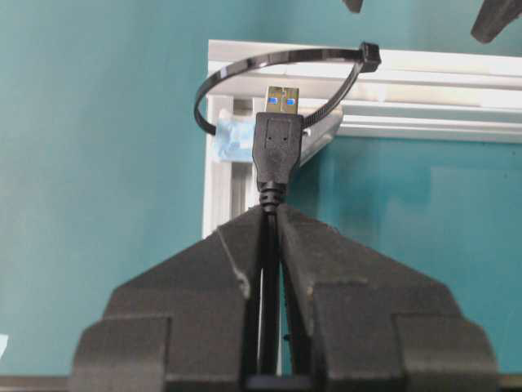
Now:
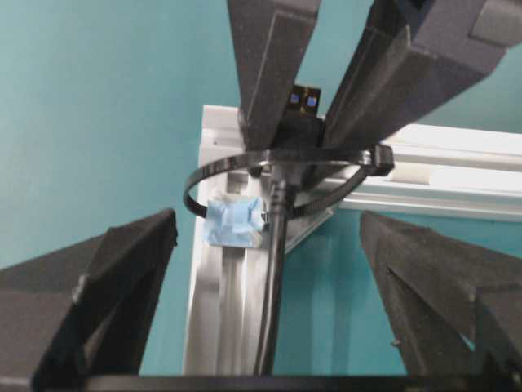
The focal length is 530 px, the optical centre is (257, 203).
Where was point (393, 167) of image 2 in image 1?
[380, 65]
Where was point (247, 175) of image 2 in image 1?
[251, 100]
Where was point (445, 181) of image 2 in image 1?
[436, 101]
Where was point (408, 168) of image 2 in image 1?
[400, 90]
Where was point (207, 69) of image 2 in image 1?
[211, 16]
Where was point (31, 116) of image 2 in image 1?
[50, 64]
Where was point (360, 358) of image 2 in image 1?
hidden
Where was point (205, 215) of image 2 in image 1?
[214, 133]
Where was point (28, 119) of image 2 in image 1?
[47, 67]
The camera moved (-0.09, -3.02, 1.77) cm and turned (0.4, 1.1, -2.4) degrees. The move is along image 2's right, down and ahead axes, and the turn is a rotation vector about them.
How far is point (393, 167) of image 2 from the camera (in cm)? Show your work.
Same point in image 1: (380, 65)
Lens distortion: small
Without the rotation = (380, 65) rotated by (-0.4, -1.1, 2.4) degrees = (375, 75)
Shift in y = 75 - 167 = -92 px
Pixels from centre = 75 - 203 = -128 px
Depth = (focal length × move down - pixels from centre × move ahead) / shift = (530 × (-3.02) - (-128) × 1.77) / (-92) = (-1600.6 - (-226.56)) / (-92) = -1374.04 / (-92) = 14.9 cm
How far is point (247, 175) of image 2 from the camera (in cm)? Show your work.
Same point in image 1: (251, 100)
Lens distortion: small
Without the rotation = (251, 100) rotated by (-0.4, -1.1, 2.4) degrees = (245, 103)
Shift in y = 103 - 175 = -72 px
Pixels from centre = 103 - 203 = -100 px
Depth = (focal length × move down - pixels from centre × move ahead) / shift = (530 × (-3.02) - (-100) × 1.77) / (-72) = (-1600.6 - (-177)) / (-72) = -1423.6 / (-72) = 19.8 cm
